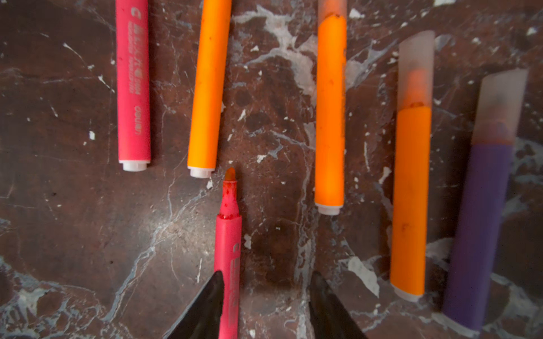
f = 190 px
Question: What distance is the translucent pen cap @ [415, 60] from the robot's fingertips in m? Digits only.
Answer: 0.134

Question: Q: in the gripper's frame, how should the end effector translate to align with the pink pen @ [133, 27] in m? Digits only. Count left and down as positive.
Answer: 0.071, -0.107

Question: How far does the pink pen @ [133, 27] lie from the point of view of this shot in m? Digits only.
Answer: 0.106

